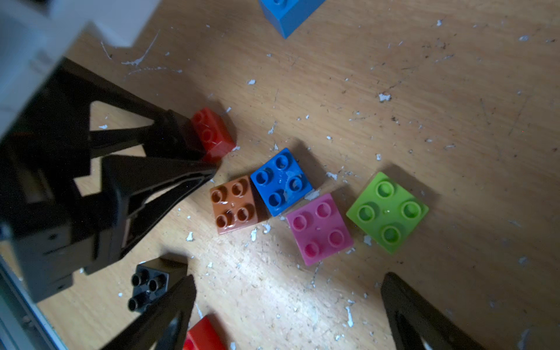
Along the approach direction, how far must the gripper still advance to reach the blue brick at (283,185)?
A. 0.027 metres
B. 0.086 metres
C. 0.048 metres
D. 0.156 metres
C.
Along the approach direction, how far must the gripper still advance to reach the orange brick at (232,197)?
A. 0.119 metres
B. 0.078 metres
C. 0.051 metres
C.
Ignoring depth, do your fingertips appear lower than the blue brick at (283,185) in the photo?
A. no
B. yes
B.
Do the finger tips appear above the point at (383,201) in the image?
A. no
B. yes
A.
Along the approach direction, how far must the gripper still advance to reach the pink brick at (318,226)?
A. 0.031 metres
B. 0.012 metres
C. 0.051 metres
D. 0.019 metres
A.
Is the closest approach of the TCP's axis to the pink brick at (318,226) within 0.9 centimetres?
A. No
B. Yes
A.
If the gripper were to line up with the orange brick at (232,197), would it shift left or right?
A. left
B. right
A.
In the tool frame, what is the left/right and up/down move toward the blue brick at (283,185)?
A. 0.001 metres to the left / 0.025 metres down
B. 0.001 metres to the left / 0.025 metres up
B.
